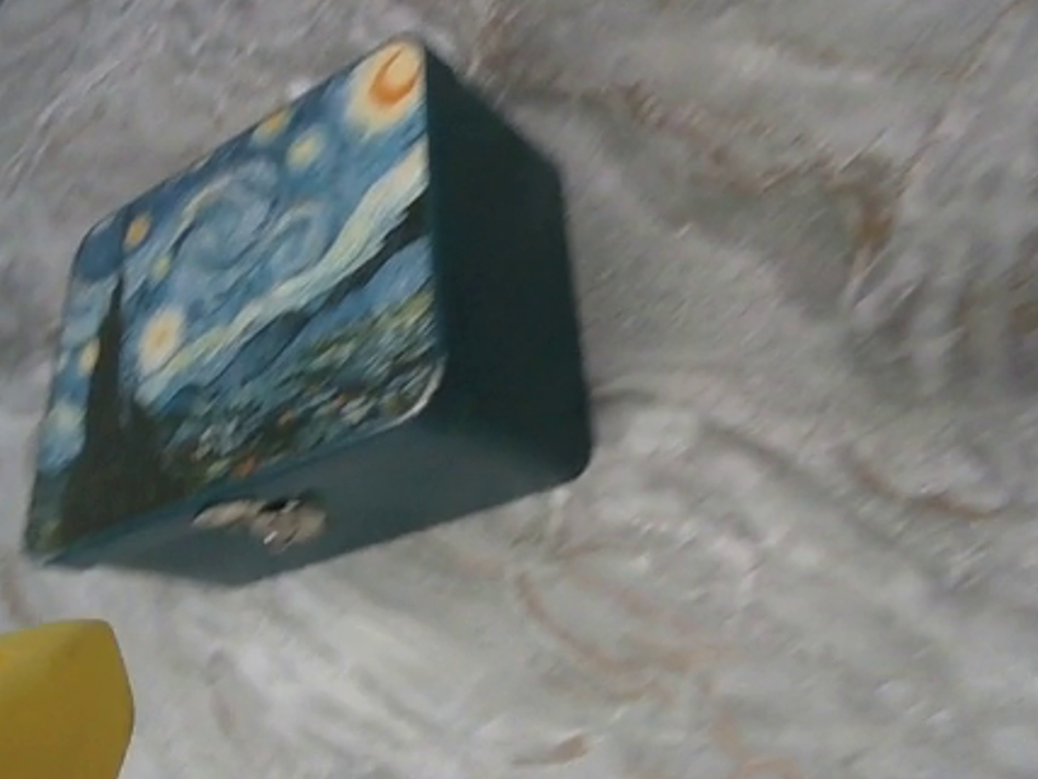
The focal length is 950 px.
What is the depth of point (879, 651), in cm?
21.8
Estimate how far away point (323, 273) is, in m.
0.265
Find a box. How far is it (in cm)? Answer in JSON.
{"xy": [292, 323], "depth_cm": 26.4}
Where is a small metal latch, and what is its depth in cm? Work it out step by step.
Position in the image: (265, 515)
Edge pixels: (197, 528), (323, 522)
Apparent span = √((323 - 197)² + (528 - 522)²) = 126 px
True span ≈ 3.5 cm
Depth = focal length × true span / apparent span = 950 × 3.5 / 126 = 26.4 cm
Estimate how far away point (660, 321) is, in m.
0.287
